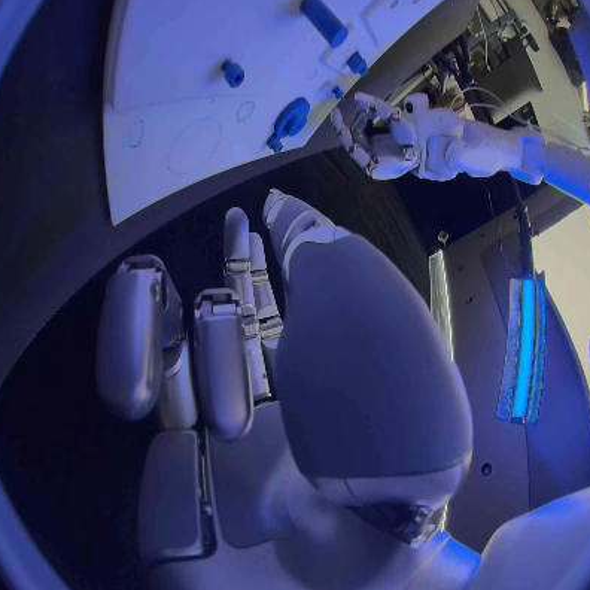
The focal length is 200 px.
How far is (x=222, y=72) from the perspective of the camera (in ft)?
0.369

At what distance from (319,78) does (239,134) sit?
0.413 feet

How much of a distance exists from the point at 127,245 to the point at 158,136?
0.150m

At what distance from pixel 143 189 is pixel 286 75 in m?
0.176

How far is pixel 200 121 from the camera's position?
0.468ft

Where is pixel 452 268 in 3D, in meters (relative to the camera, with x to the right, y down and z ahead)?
(2.287, -0.276, 2.357)

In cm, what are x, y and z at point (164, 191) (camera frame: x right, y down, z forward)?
(-14.4, -8.8, 18.2)

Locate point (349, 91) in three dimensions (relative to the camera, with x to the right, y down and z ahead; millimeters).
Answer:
(105, -327, 310)

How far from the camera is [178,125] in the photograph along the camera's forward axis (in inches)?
5.03

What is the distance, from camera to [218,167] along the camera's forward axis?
0.232m

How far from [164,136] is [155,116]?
0.077 feet

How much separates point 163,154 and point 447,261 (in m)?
3.390

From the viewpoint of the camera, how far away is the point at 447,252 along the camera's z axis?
2.551 m

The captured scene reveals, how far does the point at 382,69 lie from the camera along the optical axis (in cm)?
28.8

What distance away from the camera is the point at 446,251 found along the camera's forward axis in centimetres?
259.5

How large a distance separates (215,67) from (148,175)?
97mm

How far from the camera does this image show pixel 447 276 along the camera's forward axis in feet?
7.815

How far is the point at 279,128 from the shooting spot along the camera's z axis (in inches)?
9.38
